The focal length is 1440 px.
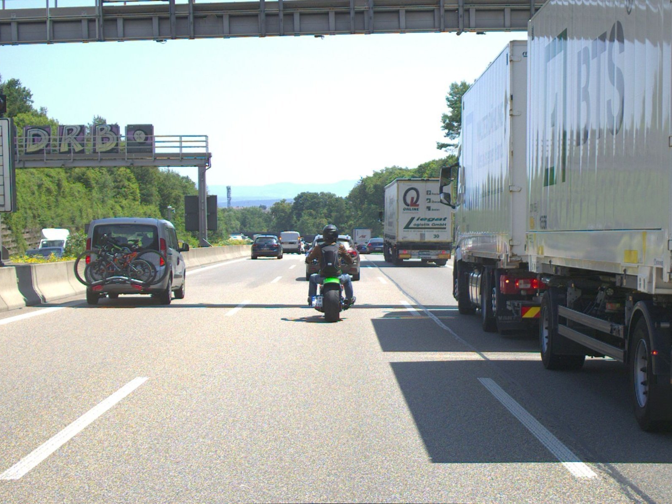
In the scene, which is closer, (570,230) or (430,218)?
(570,230)

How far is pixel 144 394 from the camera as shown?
44.7 ft

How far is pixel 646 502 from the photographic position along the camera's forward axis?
8.26m

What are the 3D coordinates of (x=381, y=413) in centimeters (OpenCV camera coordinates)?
(39, 136, 1222)

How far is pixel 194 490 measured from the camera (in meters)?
8.59

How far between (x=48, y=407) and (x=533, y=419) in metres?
4.18

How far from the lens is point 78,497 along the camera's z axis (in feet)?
27.3

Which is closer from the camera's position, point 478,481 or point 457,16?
point 478,481

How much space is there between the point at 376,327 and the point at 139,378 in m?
8.90

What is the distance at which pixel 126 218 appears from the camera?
29.2 m

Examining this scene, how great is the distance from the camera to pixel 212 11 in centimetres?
3054

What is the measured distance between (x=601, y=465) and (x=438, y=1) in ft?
71.8

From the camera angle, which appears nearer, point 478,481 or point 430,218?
point 478,481

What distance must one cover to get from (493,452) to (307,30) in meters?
21.5

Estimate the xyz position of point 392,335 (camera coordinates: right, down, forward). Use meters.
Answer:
(0.87, 1.25, 21.83)

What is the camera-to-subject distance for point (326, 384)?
47.9 feet

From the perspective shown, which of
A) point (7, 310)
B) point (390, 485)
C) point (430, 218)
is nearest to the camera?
point (390, 485)

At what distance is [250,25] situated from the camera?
101ft

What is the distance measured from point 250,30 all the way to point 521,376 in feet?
55.3

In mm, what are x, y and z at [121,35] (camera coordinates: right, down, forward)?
(-4569, -4590, 30662)

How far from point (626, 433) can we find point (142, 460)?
3747mm

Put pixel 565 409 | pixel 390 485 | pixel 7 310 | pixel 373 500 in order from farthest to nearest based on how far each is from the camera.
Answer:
pixel 7 310, pixel 565 409, pixel 390 485, pixel 373 500

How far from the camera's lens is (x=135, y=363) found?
1689 cm
